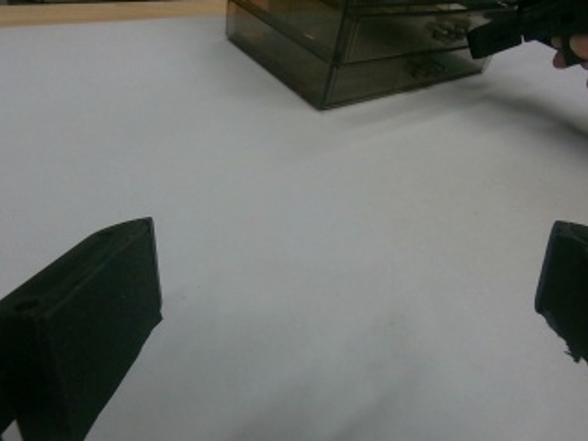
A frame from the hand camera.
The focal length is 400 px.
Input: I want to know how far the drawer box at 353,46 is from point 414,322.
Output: Approximately 7.4in
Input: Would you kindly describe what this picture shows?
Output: A mostly bare, pale tabletop is seen between two dark gripper fingers, with a translucent brownish drawer unit at the top and part of a hand beside a black object in the upper right corner.
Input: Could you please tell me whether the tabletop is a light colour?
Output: Yes, the tabletop is a pale whitish-grey.
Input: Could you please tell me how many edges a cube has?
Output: Twelve edges.
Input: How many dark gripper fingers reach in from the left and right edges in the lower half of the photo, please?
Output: Two gripper fingers.
